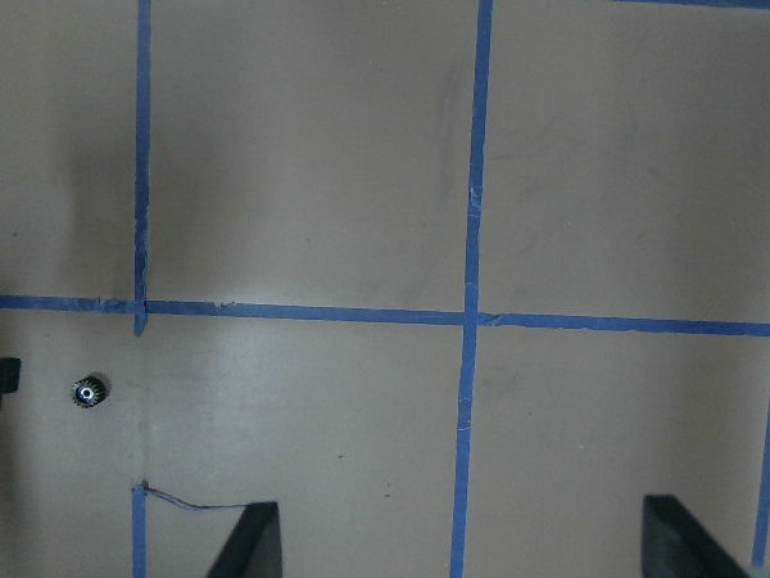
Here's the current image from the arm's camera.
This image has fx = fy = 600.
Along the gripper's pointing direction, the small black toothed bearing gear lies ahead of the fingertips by 27.9 centimeters.
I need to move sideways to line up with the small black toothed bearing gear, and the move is 25.3 centimeters to the left.
